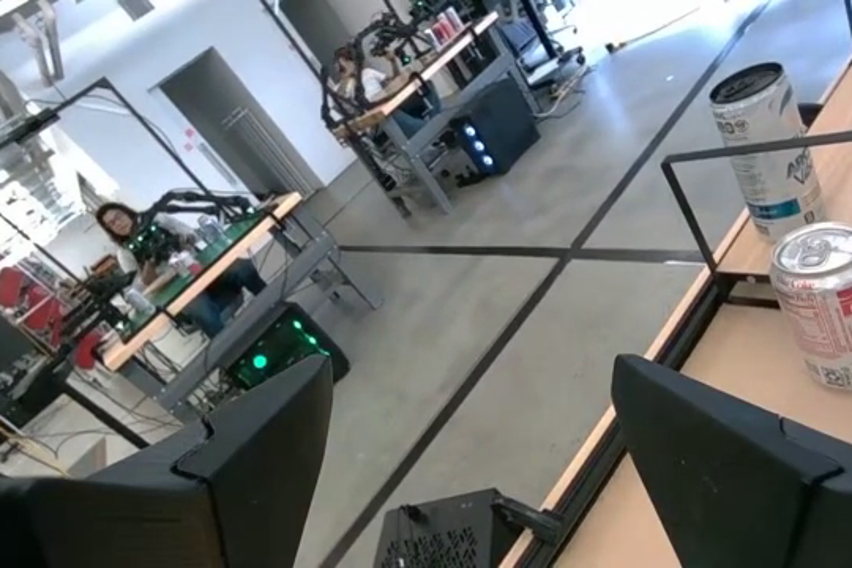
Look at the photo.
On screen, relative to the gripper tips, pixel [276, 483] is lower.
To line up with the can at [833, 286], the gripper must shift right.
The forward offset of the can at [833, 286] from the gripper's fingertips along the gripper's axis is 240 millimetres.
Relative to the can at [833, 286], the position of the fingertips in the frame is lower.
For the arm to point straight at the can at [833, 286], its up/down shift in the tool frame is 64 millimetres down.
